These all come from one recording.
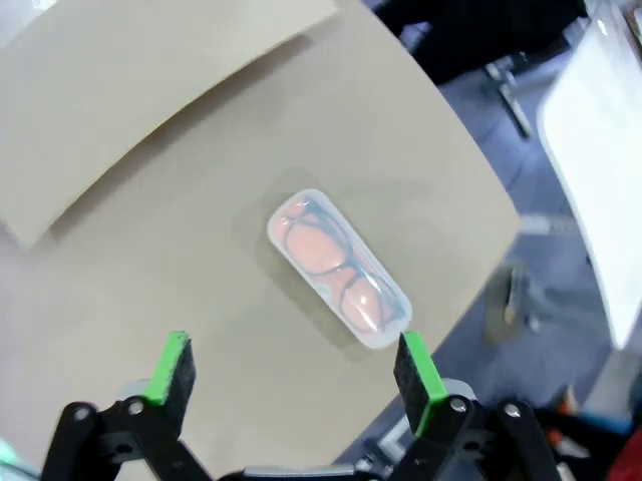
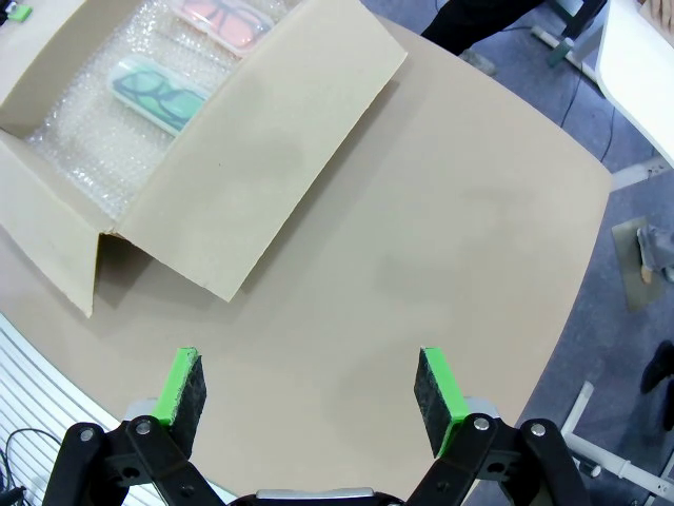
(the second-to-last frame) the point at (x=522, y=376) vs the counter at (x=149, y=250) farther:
the point at (x=522, y=376)
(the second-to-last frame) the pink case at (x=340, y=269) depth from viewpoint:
13 inches
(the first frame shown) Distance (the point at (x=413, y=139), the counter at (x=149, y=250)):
11 inches
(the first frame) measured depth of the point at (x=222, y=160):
12 inches
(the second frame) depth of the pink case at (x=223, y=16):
15 inches
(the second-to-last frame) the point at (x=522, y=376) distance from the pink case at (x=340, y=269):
78 inches
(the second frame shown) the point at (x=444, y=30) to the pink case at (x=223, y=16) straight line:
32 inches
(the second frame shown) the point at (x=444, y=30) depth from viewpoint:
38 inches
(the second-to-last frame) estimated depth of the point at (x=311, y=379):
13 inches
